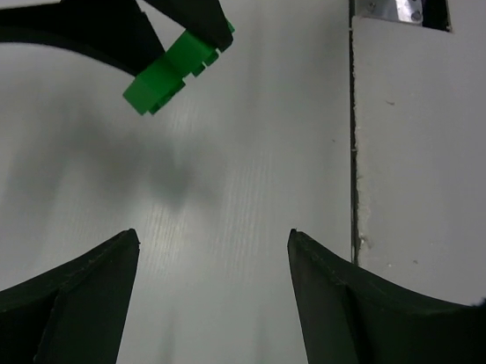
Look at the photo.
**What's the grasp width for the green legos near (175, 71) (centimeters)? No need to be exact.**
Best guess: 2 cm.

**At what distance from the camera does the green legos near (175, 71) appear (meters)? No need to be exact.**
Around 0.22 m.

